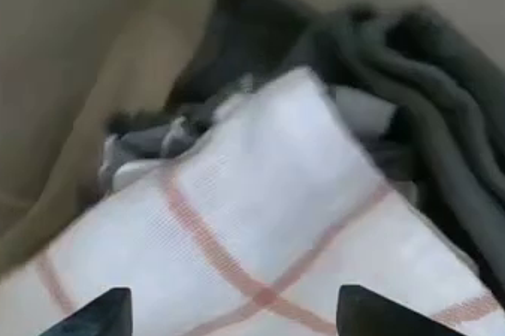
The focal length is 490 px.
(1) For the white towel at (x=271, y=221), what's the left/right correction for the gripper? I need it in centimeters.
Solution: I'd say 1.9 cm right.
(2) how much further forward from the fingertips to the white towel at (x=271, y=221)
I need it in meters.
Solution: About 0.075 m.
